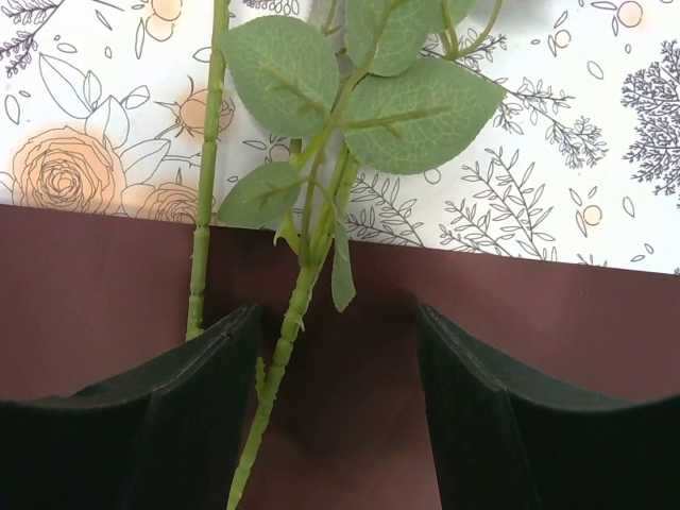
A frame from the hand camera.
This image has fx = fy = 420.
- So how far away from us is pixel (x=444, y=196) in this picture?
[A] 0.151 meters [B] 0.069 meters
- A
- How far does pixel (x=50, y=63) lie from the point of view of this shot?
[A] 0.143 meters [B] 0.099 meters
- A
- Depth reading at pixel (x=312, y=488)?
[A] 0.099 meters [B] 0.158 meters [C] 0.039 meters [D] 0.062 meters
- B
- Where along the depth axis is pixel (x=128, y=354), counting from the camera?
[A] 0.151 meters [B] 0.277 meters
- A
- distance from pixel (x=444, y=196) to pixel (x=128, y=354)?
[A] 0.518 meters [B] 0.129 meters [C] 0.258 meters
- B
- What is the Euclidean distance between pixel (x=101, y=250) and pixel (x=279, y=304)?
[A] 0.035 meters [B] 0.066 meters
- B
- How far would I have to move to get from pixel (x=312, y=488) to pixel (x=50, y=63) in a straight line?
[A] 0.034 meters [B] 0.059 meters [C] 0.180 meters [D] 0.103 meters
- C
